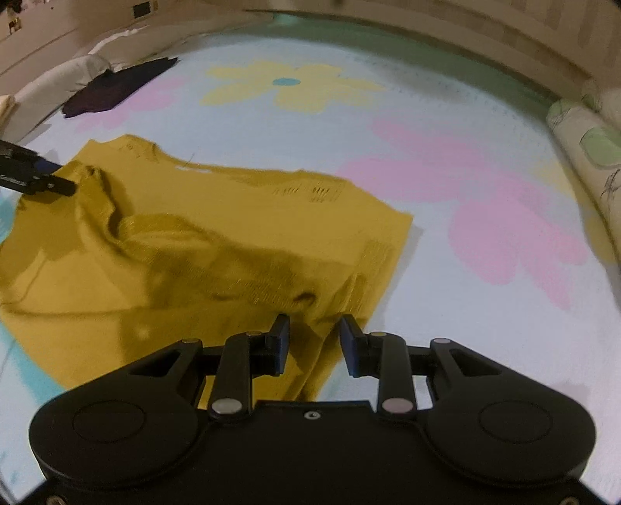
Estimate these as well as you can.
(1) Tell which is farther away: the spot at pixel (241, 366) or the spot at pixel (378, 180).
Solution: spot at pixel (378, 180)
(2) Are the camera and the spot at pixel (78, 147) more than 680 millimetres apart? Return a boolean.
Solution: False
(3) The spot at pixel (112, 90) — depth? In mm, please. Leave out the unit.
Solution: 444
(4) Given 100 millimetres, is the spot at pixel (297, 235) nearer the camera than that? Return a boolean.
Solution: False
